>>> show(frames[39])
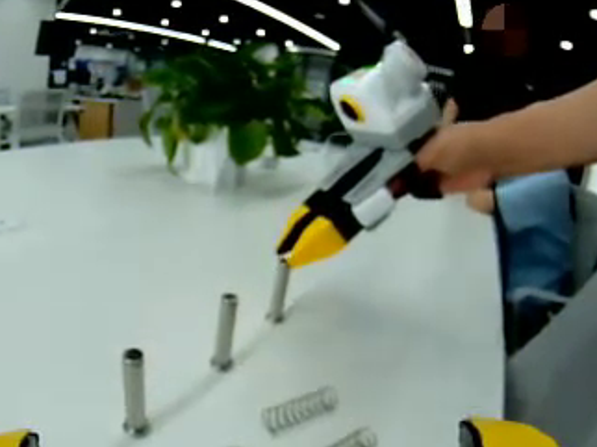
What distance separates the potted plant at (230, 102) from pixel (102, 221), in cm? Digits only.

32

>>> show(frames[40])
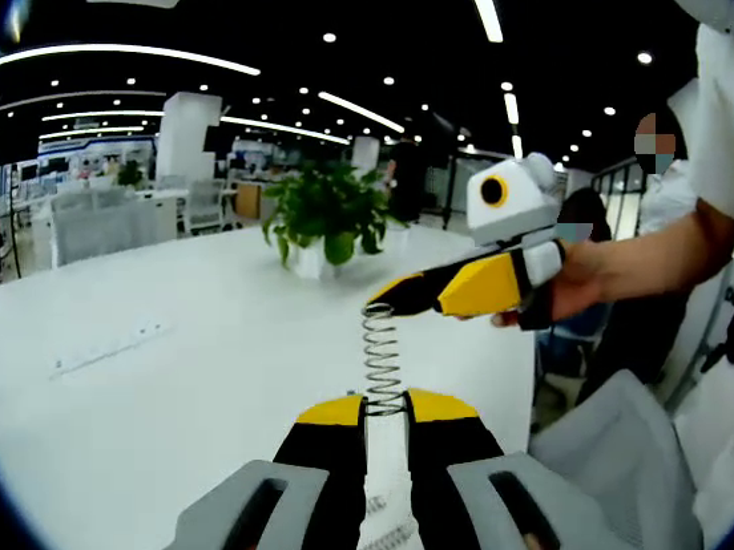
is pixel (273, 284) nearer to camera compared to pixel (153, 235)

Yes

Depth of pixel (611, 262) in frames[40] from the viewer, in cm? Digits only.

18

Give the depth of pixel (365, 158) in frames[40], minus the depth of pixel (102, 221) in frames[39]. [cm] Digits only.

490

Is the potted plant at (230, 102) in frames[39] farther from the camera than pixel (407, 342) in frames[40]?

Yes

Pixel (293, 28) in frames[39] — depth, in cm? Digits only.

543

